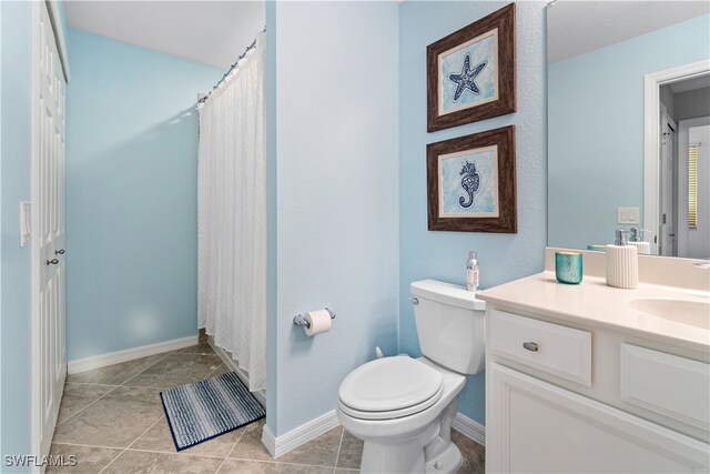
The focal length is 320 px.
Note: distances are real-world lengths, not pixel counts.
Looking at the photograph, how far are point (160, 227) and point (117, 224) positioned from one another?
11.2 inches

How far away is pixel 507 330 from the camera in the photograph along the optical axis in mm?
938

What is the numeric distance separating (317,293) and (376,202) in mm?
620

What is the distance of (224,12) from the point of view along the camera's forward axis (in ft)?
6.84

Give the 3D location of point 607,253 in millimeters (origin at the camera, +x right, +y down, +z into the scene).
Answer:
(871, 57, 1108)

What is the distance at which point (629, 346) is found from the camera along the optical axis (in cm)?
72

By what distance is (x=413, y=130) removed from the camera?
1849mm

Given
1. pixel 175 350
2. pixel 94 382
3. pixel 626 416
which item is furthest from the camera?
pixel 175 350

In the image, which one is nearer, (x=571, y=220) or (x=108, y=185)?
(x=571, y=220)

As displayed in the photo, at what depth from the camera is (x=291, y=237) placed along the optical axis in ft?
4.94

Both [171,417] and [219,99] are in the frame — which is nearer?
[171,417]

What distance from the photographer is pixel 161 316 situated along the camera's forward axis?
2.64m

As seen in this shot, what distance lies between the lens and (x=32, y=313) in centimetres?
111

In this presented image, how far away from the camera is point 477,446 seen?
60.3 inches

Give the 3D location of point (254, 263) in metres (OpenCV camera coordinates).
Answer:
(-0.54, 0.14, 1.73)

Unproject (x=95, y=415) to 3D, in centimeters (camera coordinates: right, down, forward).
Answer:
(-145, 100, 180)

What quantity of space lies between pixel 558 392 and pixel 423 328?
717 mm

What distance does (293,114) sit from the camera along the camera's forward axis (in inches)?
58.9

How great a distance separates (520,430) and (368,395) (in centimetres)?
52

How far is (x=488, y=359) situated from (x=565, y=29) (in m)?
1.28

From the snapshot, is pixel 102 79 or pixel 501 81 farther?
pixel 102 79

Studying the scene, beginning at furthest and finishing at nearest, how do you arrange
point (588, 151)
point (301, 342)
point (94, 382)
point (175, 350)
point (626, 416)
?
point (175, 350) → point (94, 382) → point (301, 342) → point (588, 151) → point (626, 416)

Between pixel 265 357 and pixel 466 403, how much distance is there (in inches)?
42.1
